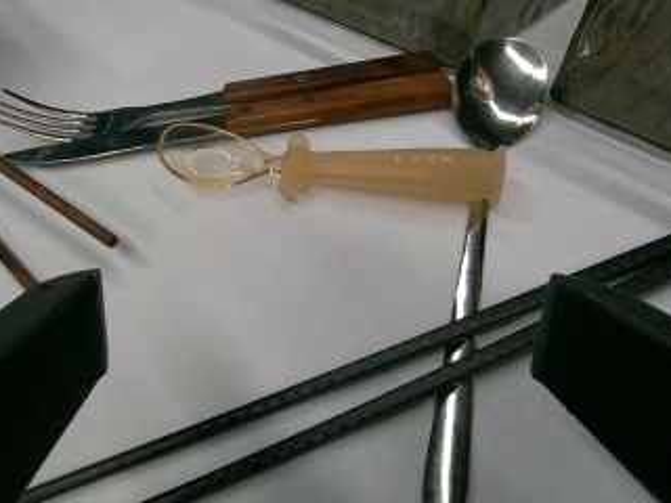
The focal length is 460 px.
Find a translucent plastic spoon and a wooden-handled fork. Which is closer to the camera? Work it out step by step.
Translucent plastic spoon: pixel (395, 170), depth ≈ 16.0 cm
Wooden-handled fork: pixel (49, 118), depth ≈ 23.0 cm
Depths: 16.0 < 23.0
Closer: translucent plastic spoon
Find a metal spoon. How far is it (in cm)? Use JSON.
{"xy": [500, 80], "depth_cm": 17.7}
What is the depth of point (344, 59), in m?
0.23
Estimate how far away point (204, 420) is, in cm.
12.8
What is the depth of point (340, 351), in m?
0.14
